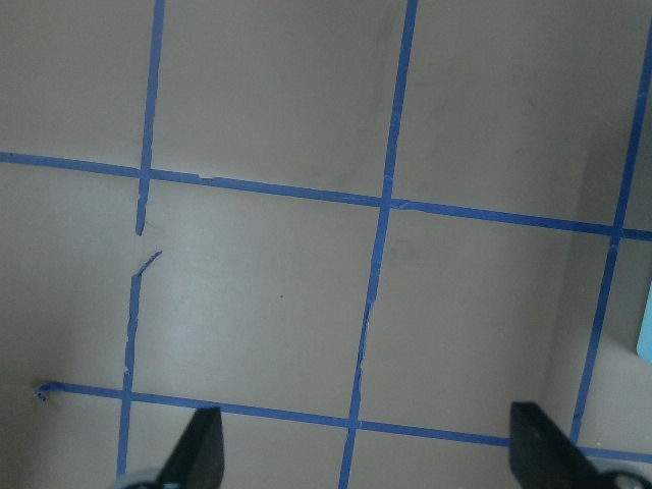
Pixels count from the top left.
How far does the camera sit from point (189, 269)? Report lengths in millimetres. Tell me briefly. Answer: Around 493 mm.
From the camera, how far is point (21, 470)? Report lengths in millimetres. Tell me briefly. Answer: About 524 mm from the camera.
Check whether the distance from the camera to point (21, 349) is below 1000 mm. Write 1 for yes and 0 for no. Answer: 1
From where this photo was taken, how far away is point (331, 287)? Report lengths in millimetres. Answer in a sentence. Answer: It's roughly 493 mm from the lens.
I'm checking: point (71, 459) further than 260 mm from the camera? Write 1 for yes and 0 for no. Answer: 1
How far off is point (214, 302) from whoever took this picture? Report lengths in millimetres. Tell me briefly. Answer: Somewhere near 496 mm.
Please tell me the depth of point (166, 284) as seen from the camera. Report lengths in millimetres. Tell me briefly. Answer: About 495 mm from the camera.
Any idea how far point (71, 459) is from point (189, 269)? Report lengths in millimetres. Tell me briefly. Answer: About 258 mm.
